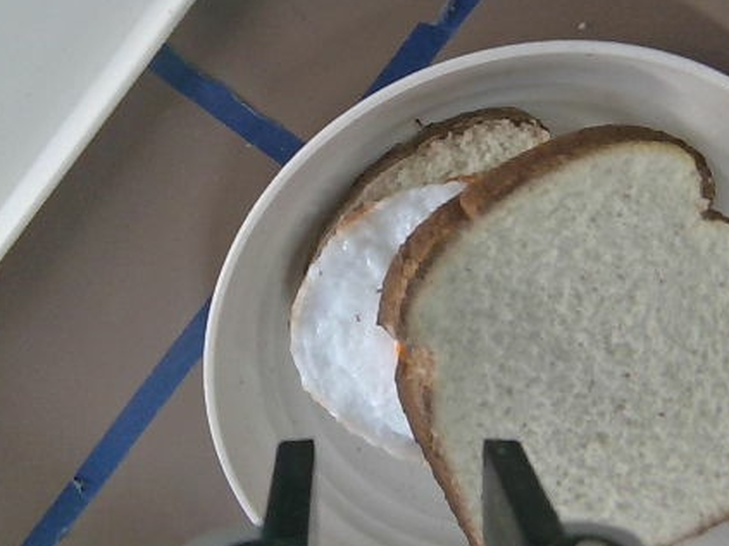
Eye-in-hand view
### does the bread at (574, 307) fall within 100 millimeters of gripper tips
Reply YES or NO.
YES.

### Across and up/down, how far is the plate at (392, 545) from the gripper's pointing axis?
Right: 5 millimeters and down: 67 millimeters.

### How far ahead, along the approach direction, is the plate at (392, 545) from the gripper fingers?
102 millimeters.

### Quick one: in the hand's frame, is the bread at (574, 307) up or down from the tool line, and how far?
Up: 25 millimeters.

